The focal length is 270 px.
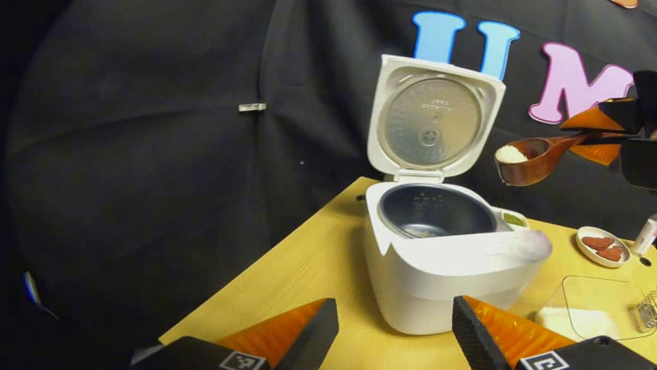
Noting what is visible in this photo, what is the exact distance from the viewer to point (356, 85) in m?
0.782

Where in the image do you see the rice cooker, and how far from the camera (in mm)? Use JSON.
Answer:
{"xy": [440, 252], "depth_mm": 265}

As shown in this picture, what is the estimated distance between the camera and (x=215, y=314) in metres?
0.362

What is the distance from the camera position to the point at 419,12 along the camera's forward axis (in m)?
0.622

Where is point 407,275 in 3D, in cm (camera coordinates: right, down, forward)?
(8.1, 11.1, 26.0)

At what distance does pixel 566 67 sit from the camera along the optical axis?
470 mm

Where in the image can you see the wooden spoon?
(535, 159)

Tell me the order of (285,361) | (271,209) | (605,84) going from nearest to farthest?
(285,361) → (605,84) → (271,209)

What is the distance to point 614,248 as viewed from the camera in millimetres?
400

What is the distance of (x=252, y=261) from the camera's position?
106.2 cm

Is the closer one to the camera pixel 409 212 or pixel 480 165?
pixel 409 212

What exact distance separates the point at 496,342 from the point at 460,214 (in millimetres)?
439

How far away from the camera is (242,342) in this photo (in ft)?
0.313

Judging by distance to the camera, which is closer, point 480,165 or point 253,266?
point 253,266

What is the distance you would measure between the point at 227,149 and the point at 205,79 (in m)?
0.269

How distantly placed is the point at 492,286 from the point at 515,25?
815mm

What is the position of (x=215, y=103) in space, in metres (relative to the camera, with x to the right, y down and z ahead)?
(-0.364, -0.275, 0.738)

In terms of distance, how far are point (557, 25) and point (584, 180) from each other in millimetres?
586

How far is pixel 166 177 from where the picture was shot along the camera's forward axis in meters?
0.680
